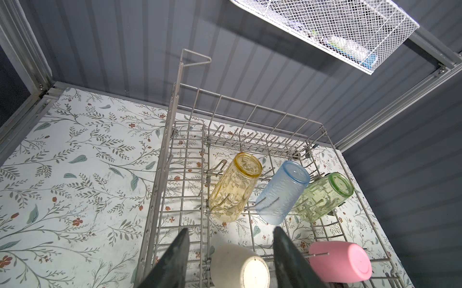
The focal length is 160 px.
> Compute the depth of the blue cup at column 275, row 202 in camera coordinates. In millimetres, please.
372 millimetres.
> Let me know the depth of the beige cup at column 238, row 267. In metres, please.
0.244 metres.
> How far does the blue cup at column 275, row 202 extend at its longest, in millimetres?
152 millimetres.
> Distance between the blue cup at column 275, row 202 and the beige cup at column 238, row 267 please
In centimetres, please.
16.4 centimetres.
